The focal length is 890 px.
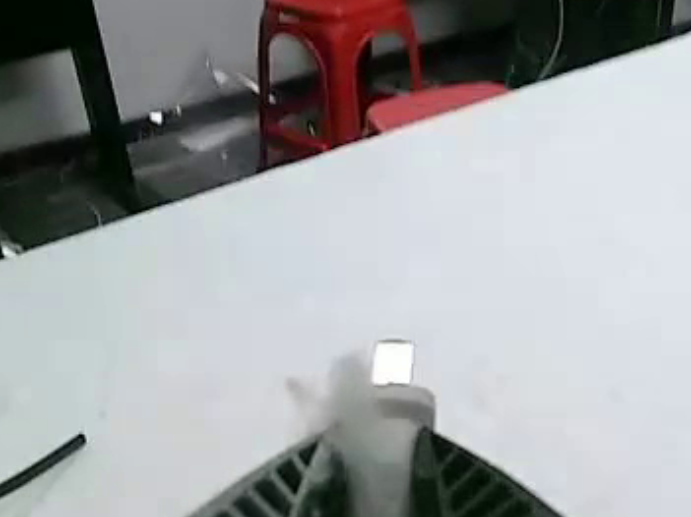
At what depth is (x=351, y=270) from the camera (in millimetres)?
371

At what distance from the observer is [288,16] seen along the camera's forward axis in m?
1.831

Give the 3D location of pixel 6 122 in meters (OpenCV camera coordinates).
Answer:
(-0.709, -0.285, 1.926)

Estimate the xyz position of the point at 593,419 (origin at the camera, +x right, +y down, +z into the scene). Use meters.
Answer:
(0.084, 0.054, 0.298)

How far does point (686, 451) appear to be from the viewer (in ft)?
0.932

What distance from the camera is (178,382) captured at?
324mm

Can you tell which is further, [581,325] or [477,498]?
[581,325]

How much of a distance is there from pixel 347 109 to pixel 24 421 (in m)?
1.586

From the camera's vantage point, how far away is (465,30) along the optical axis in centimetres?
246.3

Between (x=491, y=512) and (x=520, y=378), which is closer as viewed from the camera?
(x=491, y=512)

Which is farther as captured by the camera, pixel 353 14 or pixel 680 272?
pixel 353 14

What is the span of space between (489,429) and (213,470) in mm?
92

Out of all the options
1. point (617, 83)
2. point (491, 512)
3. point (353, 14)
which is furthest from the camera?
point (353, 14)

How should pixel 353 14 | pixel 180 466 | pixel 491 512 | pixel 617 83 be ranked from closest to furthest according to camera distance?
pixel 491 512, pixel 180 466, pixel 617 83, pixel 353 14

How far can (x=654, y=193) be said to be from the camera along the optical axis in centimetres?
40.3

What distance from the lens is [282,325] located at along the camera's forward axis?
34.6 centimetres

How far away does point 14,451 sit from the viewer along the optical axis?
30.3 cm

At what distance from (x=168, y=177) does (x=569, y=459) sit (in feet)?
5.689

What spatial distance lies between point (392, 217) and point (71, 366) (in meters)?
0.150

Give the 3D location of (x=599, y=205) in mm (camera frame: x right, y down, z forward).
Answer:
(114, -24, 398)

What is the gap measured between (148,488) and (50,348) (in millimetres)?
81

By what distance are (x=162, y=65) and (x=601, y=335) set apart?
199.1 centimetres

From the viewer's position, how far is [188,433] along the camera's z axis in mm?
305
